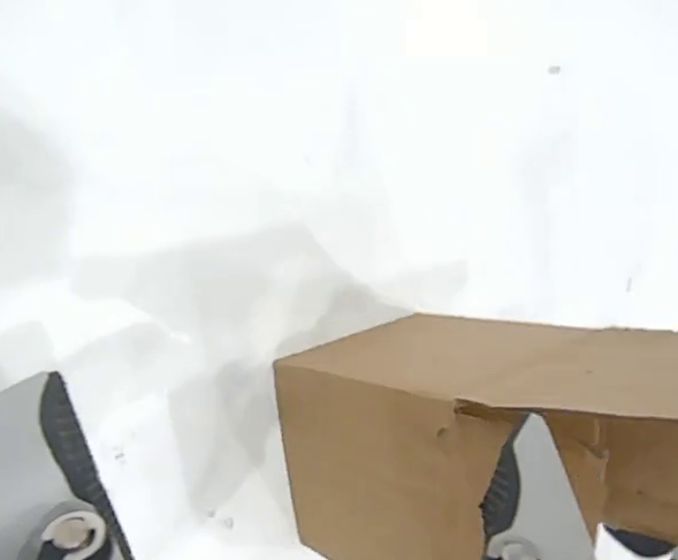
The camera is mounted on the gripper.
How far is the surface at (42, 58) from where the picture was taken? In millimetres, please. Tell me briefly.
Around 147 mm.
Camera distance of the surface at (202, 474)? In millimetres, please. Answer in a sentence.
Its depth is about 178 mm.
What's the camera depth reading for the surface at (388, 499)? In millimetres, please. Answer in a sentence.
The depth is 164 mm.
